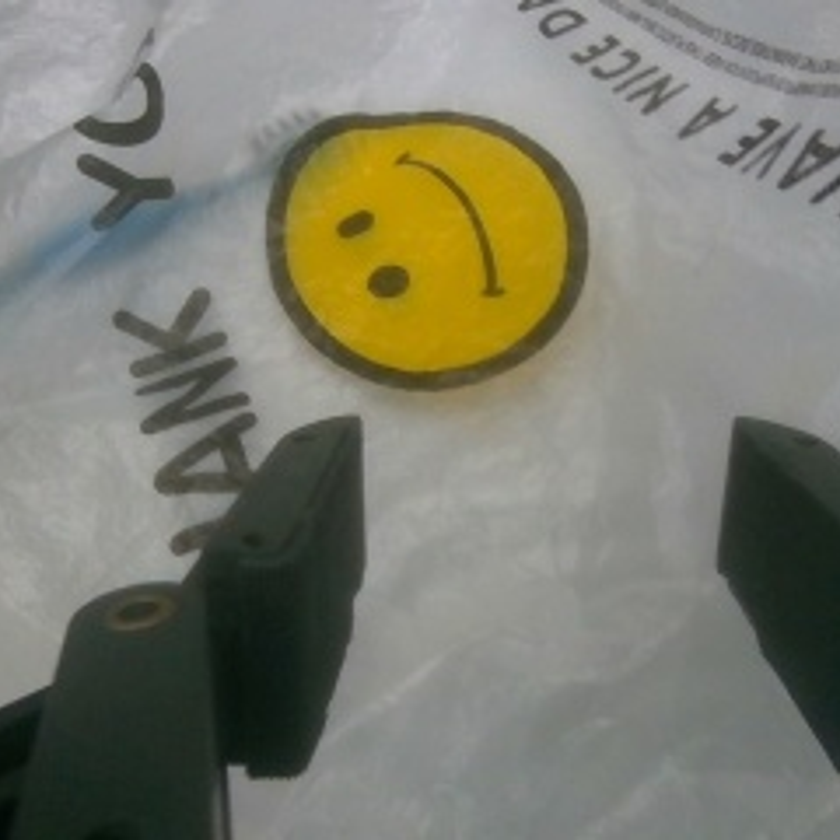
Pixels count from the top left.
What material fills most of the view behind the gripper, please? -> Thin, whitish translucent plastic
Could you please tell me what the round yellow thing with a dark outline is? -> It is a smiley face printed on the plastic.
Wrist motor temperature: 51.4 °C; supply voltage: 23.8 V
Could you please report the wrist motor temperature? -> The wrist motor temperature is 51.4 °C.
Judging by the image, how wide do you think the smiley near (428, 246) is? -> 9.7 cm.
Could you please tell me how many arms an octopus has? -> Eight arms
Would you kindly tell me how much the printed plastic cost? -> Sorry, the photo can't show that.
